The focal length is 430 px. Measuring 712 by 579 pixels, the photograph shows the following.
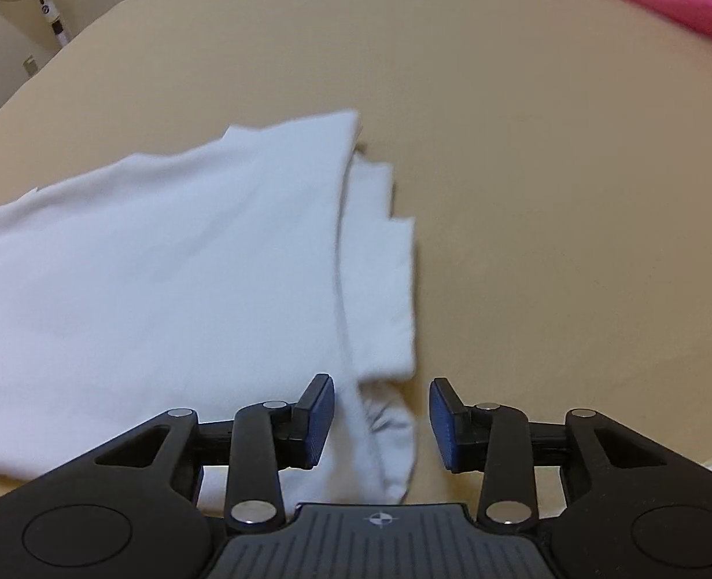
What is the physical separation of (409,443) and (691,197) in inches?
10.88

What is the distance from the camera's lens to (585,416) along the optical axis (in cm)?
8.9

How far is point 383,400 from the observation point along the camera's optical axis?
0.636 ft

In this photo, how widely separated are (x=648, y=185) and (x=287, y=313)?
0.27 metres

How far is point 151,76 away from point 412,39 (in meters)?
0.36

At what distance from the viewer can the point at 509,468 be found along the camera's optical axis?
0.236ft

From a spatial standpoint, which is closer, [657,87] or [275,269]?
[275,269]

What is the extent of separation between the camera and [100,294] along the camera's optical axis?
10.36 inches

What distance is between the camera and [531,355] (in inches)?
8.05

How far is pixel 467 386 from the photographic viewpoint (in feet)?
0.66

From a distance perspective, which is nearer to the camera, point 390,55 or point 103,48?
point 390,55

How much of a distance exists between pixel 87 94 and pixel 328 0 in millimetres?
413

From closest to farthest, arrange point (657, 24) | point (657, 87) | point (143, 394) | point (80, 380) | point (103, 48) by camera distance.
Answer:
point (143, 394) < point (80, 380) < point (657, 87) < point (657, 24) < point (103, 48)

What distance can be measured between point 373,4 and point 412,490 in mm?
642

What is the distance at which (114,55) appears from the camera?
2.109 feet

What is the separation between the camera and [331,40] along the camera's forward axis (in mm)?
473

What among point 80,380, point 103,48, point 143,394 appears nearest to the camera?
point 143,394

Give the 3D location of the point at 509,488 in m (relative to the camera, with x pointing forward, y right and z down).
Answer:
(0.065, 0.026, 0.034)

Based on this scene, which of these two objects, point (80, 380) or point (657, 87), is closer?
point (80, 380)

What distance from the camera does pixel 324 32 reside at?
49.7 cm

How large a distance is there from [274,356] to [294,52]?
0.41 m

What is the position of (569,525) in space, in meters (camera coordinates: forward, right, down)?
(0.052, 0.031, 0.035)

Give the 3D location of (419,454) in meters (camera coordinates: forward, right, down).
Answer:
(0.184, 0.028, 0.074)
